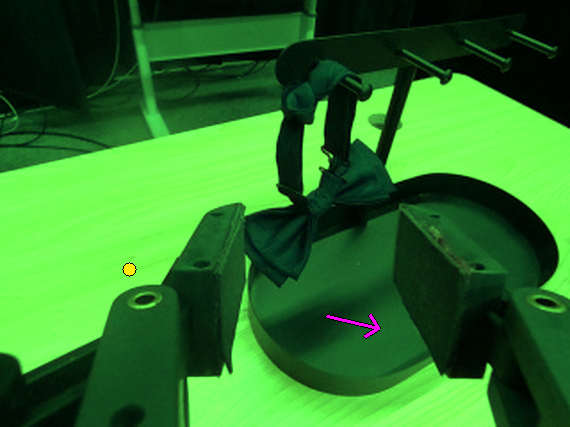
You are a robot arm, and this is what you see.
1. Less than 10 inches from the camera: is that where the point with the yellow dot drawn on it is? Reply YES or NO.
NO
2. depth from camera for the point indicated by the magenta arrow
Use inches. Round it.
12 inches
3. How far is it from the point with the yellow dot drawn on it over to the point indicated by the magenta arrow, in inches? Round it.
8 inches
